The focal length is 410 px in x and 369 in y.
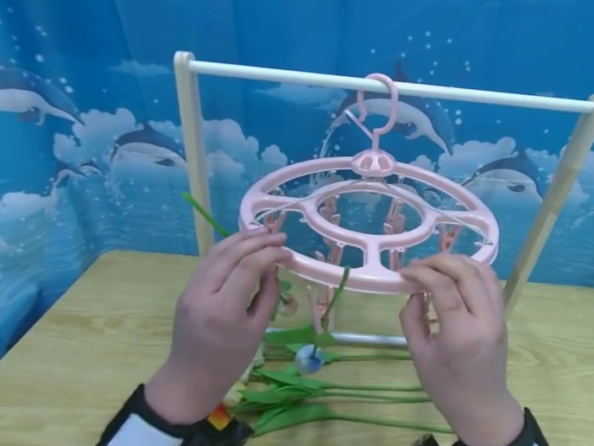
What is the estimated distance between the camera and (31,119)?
616 mm

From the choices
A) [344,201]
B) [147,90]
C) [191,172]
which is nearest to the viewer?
[191,172]

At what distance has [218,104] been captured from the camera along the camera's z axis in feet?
2.036

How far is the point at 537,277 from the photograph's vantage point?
29.87 inches

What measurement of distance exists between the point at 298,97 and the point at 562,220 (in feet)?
1.688

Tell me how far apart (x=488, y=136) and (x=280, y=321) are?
430mm

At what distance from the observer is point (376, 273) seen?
0.365m

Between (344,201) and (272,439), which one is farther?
(344,201)

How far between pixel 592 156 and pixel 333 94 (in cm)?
41.3

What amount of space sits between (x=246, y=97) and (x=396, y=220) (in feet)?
0.970

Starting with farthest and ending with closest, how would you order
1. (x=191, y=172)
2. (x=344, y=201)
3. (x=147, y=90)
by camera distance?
1. (x=344, y=201)
2. (x=147, y=90)
3. (x=191, y=172)

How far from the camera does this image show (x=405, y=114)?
0.584 m

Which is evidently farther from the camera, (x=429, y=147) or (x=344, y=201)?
(x=344, y=201)

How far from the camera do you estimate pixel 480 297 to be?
0.317 m

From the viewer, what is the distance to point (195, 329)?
0.340 m

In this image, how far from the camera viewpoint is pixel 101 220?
810 mm

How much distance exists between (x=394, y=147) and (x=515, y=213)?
0.869 feet

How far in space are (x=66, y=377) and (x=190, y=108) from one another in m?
0.450

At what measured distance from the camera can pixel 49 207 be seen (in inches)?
27.46

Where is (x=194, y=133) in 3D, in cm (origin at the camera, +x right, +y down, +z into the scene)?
(-11.0, -10.9, 46.5)

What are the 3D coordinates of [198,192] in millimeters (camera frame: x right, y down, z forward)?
(-114, -41, 507)

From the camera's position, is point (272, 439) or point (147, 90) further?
point (147, 90)

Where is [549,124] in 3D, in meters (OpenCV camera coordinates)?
(0.371, -0.161, 0.552)
